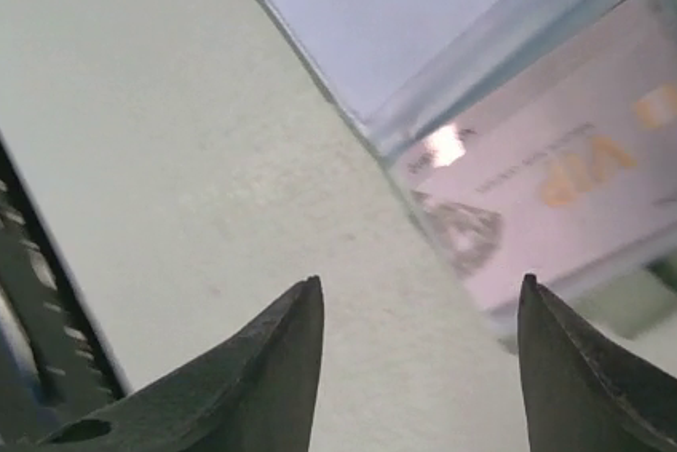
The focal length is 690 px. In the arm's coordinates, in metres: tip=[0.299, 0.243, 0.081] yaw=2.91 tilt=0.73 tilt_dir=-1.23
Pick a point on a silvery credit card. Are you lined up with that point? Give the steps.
Silvery credit card: pixel (589, 179)
Where the gripper would land if it went straight down: (501, 228)
Gap right in the image ≈ 0.024 m
Gap up in the image ≈ 0.017 m
Image right, in the arm's axes = (cos(yaw), sin(yaw)) = (cos(2.91), sin(2.91)) = (-0.973, 0.230)
Image up, in the arm's axes = (-sin(yaw), cos(yaw)) = (-0.230, -0.973)
Move = gap right * image right + gap up * image up = 0.024 * (-0.973, 0.230) + 0.017 * (-0.230, -0.973) = (-0.027, -0.011) m
New position = tip + move = (0.299, 0.243) + (-0.027, -0.011) = (0.272, 0.232) m
Length of the move = sqrt((-0.027)^2 + (-0.011)^2) = 0.029 m
Lined up (within 0.02 m)? 0.029 >= 0.02, so no
